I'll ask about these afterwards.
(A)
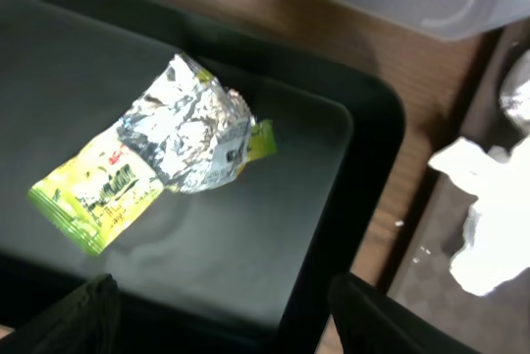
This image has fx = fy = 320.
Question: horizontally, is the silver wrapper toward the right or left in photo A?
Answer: left

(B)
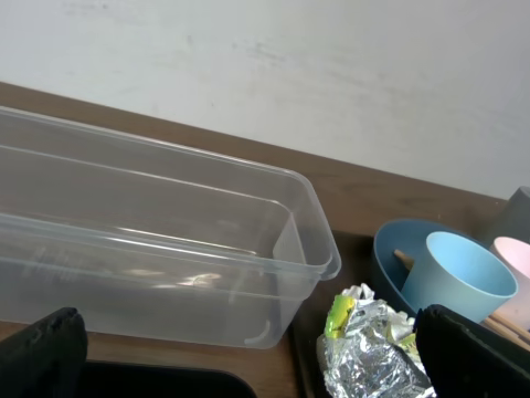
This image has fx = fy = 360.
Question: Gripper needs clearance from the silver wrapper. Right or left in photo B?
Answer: left

